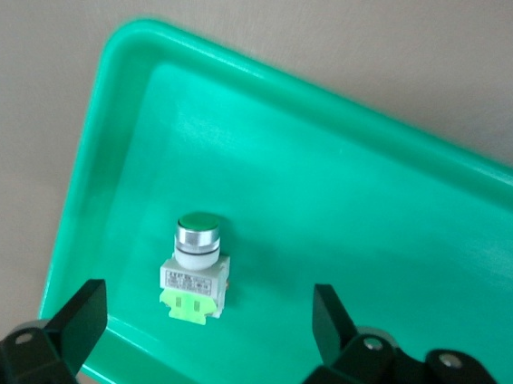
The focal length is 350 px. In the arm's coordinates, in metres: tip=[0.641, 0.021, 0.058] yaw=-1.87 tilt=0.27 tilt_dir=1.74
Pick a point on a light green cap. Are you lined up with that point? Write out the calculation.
Light green cap: pixel (195, 264)
Going straight down, the gripper lands at: (240, 245)
Gap right in the picture ≈ -0.022 m
Gap up in the picture ≈ -0.001 m
Picture right, in the arm's axes = (cos(yaw), sin(yaw)) = (cos(-1.87), sin(-1.87)) = (-0.295, -0.956)
Picture up, in the arm's axes = (-sin(yaw), cos(yaw)) = (0.956, -0.295)
Move = gap right × picture right + gap up × picture up = -0.022 × (-0.295, -0.956) + (-0.001) × (0.956, -0.295) = (0.006, 0.021) m
New position = tip + move = (0.641, 0.021) + (0.006, 0.021) = (0.647, 0.042) m
Distance to move = √(0.006² + 0.021²) = 0.022 m
Lined up (within 0.02 m)? 0.022 ≥ 0.02, so no
